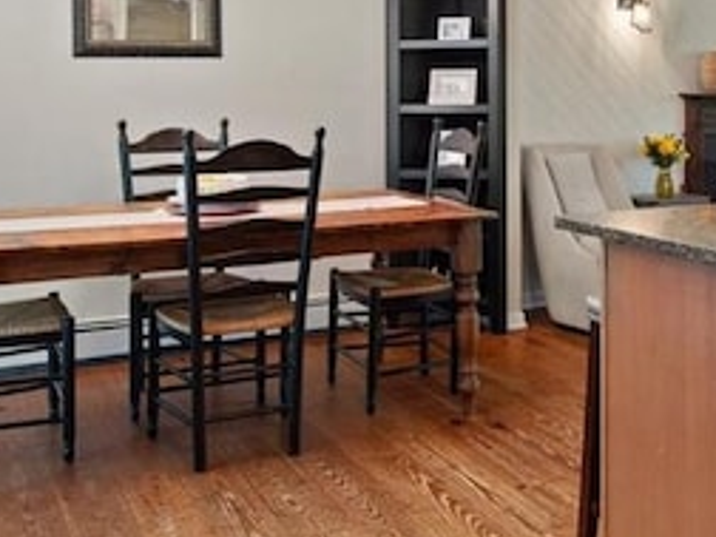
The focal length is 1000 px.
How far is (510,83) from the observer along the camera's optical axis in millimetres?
4882

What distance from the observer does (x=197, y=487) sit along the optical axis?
330 cm

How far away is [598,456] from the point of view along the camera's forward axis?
102 inches

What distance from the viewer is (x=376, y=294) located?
153 inches

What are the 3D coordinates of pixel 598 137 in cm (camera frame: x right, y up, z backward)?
(138, 74, -557)

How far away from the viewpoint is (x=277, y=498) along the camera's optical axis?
125 inches

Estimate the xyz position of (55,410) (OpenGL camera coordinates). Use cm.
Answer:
(-106, -49, -386)

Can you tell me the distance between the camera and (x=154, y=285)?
12.7 feet

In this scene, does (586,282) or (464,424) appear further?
(586,282)

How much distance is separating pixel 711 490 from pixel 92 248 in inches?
78.9

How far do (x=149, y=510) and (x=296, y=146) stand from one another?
7.57ft

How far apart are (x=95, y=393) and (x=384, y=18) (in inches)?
88.5

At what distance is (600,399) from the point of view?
7.62ft

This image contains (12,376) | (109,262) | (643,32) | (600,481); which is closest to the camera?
(600,481)

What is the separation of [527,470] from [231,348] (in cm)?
192

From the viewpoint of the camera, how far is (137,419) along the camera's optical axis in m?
3.96

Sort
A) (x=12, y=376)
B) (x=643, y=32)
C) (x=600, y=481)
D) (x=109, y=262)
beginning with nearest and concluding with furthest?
(x=600, y=481)
(x=109, y=262)
(x=12, y=376)
(x=643, y=32)

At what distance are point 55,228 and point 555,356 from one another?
2.30 meters

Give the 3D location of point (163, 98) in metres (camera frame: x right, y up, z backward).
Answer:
(-0.88, 0.80, -4.74)

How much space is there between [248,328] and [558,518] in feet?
3.88

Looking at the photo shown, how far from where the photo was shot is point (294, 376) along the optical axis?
3.49m

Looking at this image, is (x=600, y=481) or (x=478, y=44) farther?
(x=478, y=44)

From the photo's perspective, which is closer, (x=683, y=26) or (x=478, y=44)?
(x=478, y=44)
